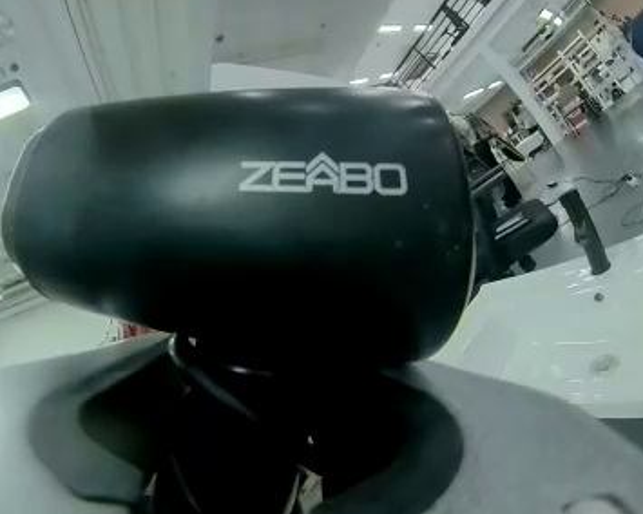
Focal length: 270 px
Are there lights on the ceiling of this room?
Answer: Yes, there are.
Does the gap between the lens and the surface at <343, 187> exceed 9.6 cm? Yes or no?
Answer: No.
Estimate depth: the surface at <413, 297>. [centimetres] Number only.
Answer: 7.3
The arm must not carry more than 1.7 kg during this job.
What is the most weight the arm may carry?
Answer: 1.7 kg
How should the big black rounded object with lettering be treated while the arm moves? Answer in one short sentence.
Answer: Keep it from knocking against nearby things so its smooth surface doesn't get scratched.
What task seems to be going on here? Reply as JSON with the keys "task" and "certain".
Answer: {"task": "working beside a white basin-like surface, exact job unclear", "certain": false}
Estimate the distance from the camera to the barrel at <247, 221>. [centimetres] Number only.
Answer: 6.3
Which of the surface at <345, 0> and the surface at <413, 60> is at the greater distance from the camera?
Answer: surface at <413, 60>
